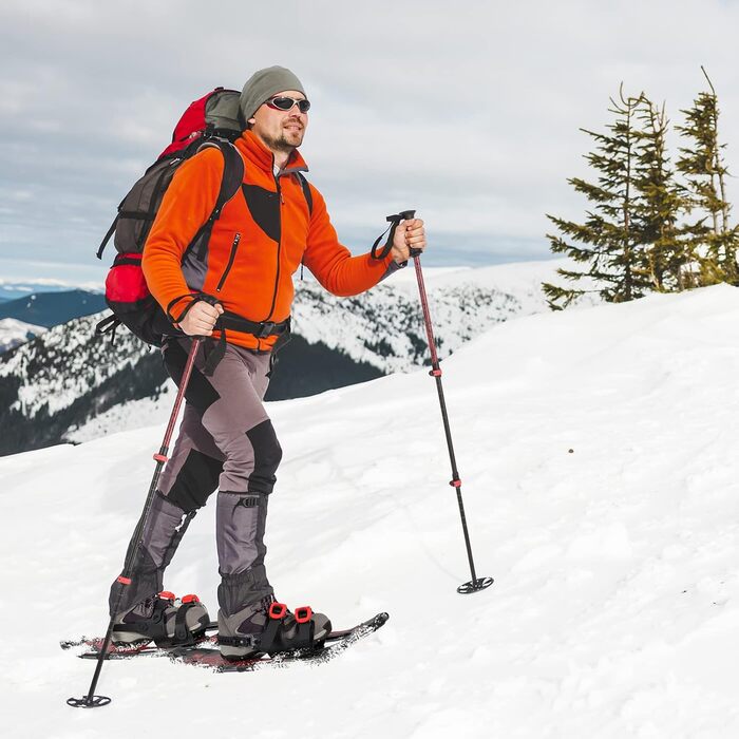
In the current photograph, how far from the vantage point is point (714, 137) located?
80.1 ft

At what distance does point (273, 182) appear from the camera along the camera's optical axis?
4.12 meters

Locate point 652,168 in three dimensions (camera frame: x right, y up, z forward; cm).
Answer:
(963, 683, 2392)

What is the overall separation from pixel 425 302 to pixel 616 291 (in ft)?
73.8

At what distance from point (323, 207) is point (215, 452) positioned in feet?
5.89

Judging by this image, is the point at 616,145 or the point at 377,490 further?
the point at 616,145

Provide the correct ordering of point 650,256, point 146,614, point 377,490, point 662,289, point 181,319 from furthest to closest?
point 650,256, point 662,289, point 377,490, point 146,614, point 181,319

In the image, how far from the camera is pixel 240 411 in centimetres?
393

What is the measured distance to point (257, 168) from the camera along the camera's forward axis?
407 centimetres

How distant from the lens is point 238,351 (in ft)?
13.5

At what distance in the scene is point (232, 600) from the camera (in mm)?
3904

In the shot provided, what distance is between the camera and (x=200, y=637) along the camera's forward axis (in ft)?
14.3

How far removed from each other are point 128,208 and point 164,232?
16.1 inches

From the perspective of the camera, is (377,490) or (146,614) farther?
(377,490)

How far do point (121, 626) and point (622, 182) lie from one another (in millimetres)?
24763

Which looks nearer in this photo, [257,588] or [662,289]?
[257,588]

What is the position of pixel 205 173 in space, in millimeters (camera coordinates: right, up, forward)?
(-884, 1054, 3791)

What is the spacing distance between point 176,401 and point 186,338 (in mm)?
458

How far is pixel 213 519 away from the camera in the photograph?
21.5 ft

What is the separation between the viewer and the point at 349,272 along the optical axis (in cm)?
474

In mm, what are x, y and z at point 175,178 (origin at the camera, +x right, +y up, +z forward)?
(-1053, 1036, 3828)

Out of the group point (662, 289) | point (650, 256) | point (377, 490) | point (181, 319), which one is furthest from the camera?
point (650, 256)

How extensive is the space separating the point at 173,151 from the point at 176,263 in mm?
831
